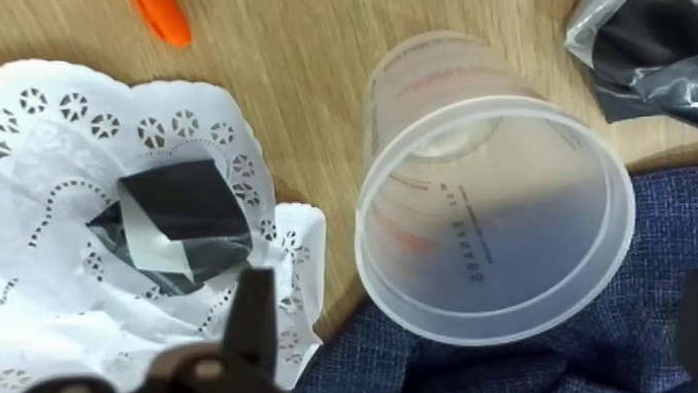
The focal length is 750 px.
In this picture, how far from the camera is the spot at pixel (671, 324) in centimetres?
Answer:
about 39.5cm
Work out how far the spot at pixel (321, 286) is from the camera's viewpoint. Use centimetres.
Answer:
about 37.2cm
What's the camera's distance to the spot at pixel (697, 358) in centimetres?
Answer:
about 15.3cm
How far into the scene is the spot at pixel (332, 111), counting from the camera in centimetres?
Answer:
about 34.0cm
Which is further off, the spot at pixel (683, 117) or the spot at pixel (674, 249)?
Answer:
the spot at pixel (674, 249)
